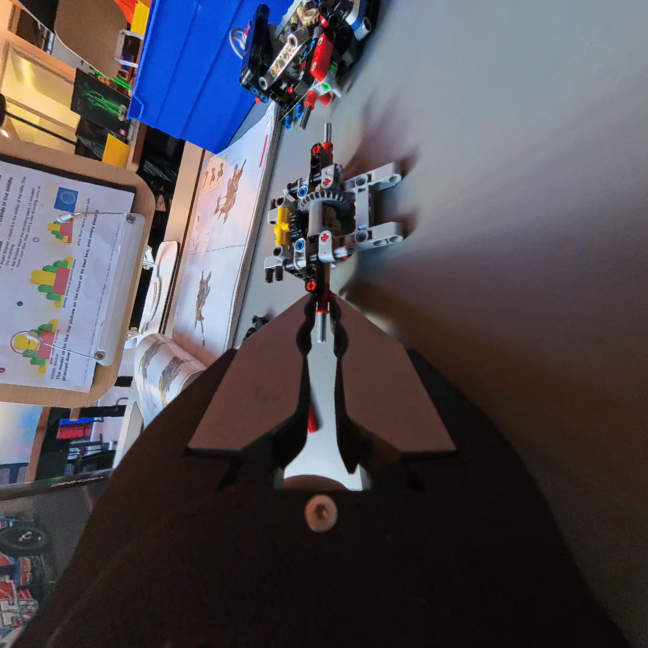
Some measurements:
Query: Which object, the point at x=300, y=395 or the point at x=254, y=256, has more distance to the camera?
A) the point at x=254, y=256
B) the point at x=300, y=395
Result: A) the point at x=254, y=256
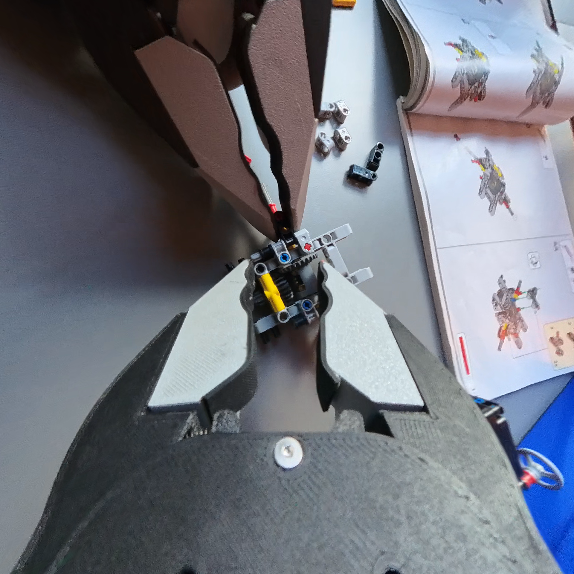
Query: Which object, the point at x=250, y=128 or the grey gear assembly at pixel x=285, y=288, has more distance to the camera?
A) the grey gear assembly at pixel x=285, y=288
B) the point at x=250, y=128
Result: B) the point at x=250, y=128
